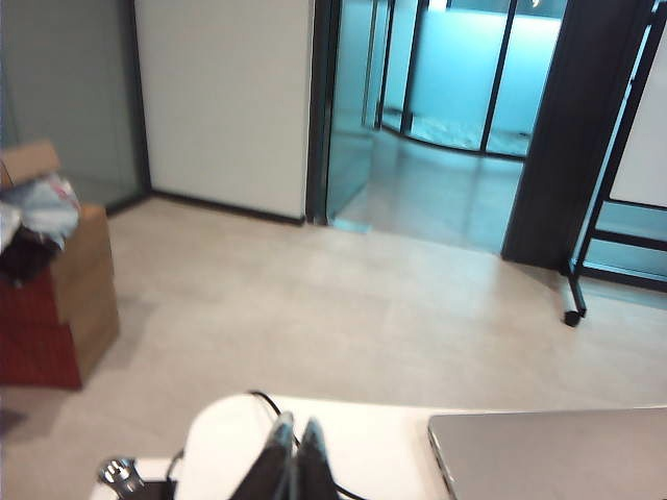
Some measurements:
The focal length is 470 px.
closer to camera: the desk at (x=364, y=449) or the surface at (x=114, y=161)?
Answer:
the desk at (x=364, y=449)
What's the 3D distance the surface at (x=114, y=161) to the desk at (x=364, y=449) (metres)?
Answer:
about 2.53m
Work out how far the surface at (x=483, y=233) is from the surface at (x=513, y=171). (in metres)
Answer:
about 1.57m
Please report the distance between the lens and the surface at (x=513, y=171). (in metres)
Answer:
about 4.03m
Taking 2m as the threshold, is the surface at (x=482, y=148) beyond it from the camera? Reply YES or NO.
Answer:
YES
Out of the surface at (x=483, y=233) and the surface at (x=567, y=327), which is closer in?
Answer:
the surface at (x=567, y=327)
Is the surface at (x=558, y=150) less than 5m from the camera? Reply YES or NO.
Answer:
YES
